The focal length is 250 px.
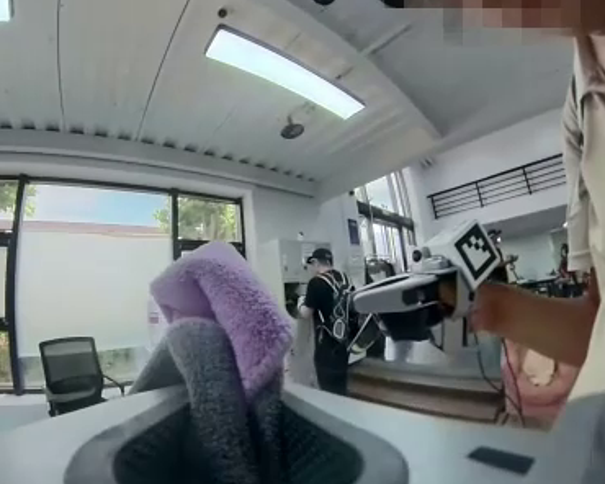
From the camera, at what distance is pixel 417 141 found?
9.319 ft

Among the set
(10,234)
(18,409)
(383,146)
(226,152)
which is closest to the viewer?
(18,409)

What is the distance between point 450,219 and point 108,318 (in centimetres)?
921.4

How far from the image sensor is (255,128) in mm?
2438

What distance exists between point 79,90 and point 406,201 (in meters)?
8.207

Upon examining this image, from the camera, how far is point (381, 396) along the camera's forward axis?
2.430 metres

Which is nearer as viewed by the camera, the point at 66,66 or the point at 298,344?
the point at 66,66

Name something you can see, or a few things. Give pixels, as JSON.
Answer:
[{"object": "cloth", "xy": [223, 316]}]

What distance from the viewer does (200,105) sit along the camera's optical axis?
1.925 meters

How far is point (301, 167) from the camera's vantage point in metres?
3.472

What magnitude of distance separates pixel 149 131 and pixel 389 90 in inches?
87.54

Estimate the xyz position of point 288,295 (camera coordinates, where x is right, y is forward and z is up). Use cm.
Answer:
(-14.2, 273.6, -59.4)

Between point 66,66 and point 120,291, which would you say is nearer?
point 66,66

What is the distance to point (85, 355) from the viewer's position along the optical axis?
4.542 ft

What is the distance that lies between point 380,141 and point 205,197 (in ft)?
7.614

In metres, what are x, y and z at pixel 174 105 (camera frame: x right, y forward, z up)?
(-1.051, 1.823, 1.242)

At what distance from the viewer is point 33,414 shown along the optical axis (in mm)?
955

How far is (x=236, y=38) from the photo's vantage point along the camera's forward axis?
3.503 feet
